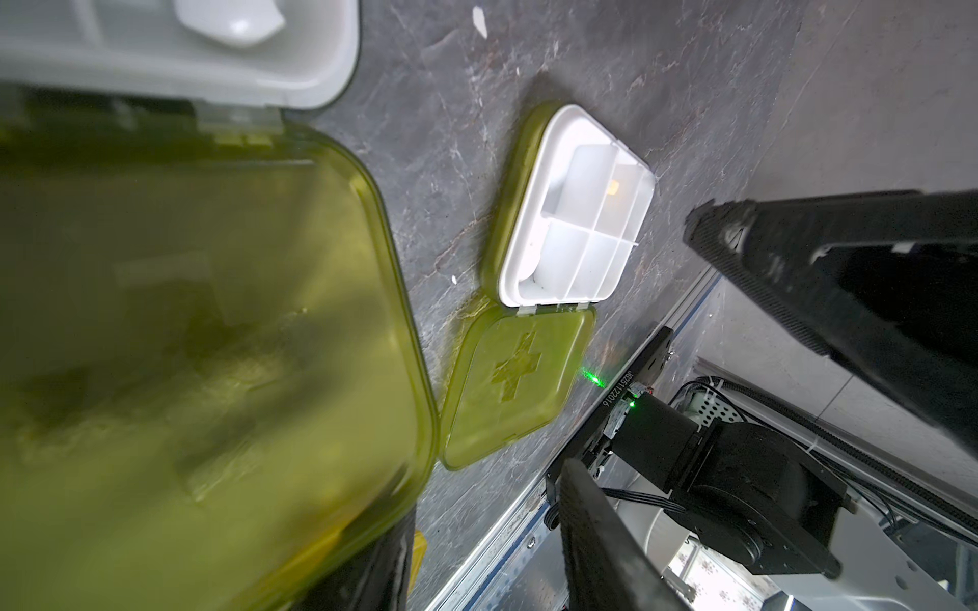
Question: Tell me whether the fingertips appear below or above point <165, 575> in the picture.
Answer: Above.

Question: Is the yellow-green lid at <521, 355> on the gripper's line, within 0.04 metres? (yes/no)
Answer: Yes.

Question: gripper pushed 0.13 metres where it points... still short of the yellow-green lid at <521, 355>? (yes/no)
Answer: No.

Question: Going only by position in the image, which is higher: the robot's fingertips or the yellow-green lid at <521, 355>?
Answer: The yellow-green lid at <521, 355>.

